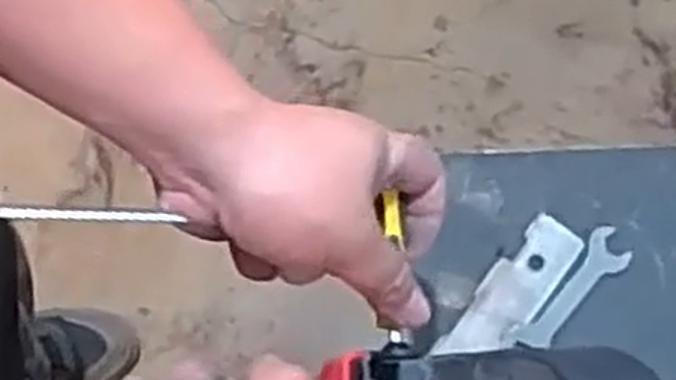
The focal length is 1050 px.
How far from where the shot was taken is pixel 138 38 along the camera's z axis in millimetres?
391

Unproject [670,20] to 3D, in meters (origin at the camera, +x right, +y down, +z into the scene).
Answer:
(0.468, -0.240, 1.518)

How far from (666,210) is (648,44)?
3.032ft

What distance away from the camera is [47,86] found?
39.9 centimetres

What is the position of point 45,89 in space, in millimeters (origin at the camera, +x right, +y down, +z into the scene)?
(-113, -39, 400)

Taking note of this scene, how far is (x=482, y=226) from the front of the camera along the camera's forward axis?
2.054 ft

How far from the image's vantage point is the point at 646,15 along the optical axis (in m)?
1.508

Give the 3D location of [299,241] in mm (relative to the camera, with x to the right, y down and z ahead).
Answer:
(-16, 21, 425)

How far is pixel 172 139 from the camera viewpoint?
408 millimetres

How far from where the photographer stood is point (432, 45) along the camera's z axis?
4.797ft

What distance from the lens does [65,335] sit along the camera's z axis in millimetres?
1286

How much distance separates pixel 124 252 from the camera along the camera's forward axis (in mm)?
1309

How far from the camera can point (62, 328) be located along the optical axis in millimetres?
1289

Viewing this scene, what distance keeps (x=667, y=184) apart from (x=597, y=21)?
892 millimetres
